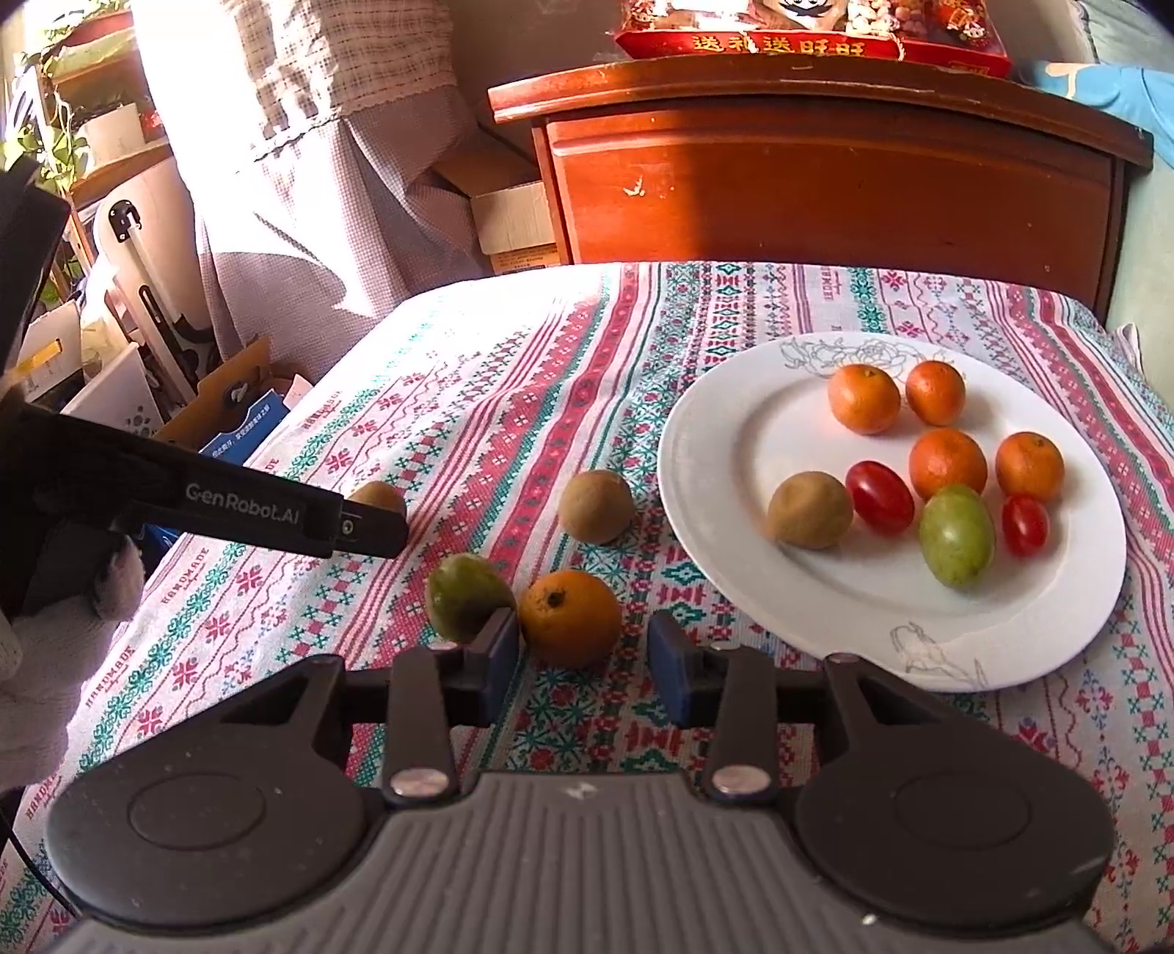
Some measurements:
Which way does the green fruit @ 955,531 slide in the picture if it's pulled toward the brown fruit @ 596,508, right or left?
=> left
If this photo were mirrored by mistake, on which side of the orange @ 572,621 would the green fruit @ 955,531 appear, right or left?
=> left
